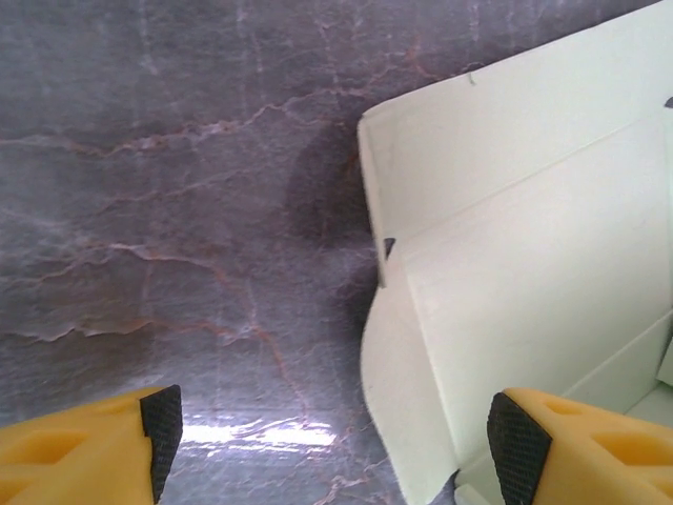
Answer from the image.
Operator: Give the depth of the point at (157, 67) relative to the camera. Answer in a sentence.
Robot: The point at (157, 67) appears at a camera distance of 9.3 centimetres.
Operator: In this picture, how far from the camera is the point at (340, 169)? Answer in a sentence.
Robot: The point at (340, 169) lies at roughly 11.7 centimetres from the camera.
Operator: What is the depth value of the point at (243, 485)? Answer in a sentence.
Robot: The image puts the point at (243, 485) at a depth of 12.4 centimetres.
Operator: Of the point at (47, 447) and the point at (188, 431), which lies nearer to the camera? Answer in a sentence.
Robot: From the camera's viewpoint, the closer of the point at (47, 447) and the point at (188, 431) is the point at (47, 447).
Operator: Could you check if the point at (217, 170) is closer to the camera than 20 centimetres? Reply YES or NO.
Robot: YES.
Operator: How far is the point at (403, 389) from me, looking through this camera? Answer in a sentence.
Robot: The point at (403, 389) lies at roughly 14.0 centimetres from the camera.
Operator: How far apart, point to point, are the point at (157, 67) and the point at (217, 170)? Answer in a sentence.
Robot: Measured in 3D, the distance from the point at (157, 67) to the point at (217, 170) is 2.6 centimetres.
